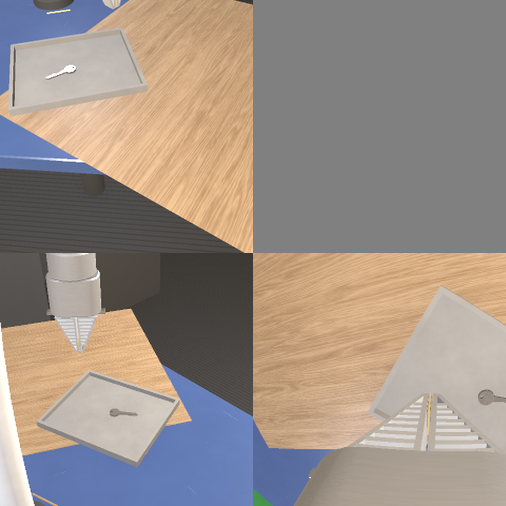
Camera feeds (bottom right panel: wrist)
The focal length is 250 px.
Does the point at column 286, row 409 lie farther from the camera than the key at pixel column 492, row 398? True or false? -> True
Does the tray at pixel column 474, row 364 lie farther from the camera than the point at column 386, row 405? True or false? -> False
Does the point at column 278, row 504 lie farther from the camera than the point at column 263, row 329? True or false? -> True
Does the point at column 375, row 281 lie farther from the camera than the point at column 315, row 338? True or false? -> False
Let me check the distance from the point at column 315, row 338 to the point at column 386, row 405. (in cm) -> 12
